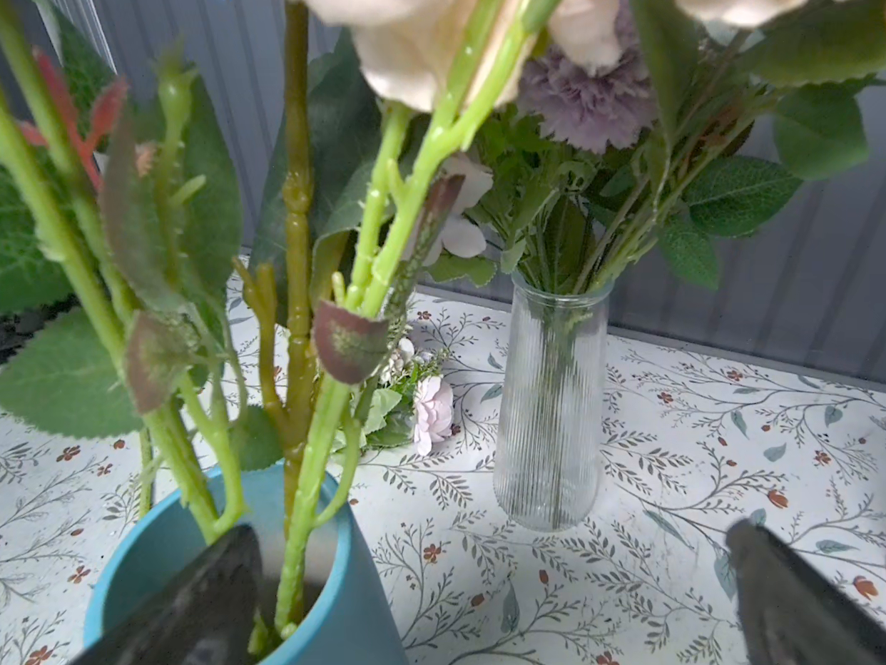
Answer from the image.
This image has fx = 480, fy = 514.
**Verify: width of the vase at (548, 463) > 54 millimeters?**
yes

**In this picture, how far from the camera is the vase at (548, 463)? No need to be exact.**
roughly 35 centimeters

